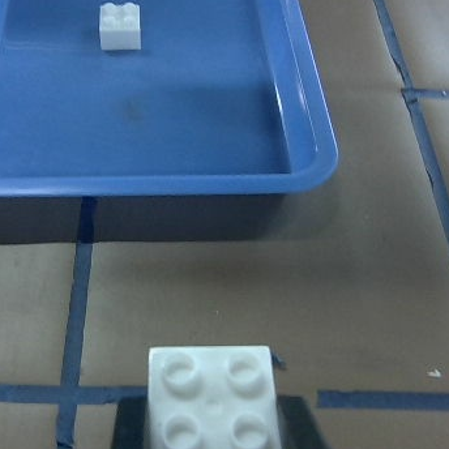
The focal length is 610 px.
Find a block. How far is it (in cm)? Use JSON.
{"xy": [212, 413], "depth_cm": 14.5}
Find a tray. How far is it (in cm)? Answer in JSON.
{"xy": [214, 111], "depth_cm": 45.4}
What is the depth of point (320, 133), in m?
0.398
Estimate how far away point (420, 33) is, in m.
0.518
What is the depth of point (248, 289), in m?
0.367
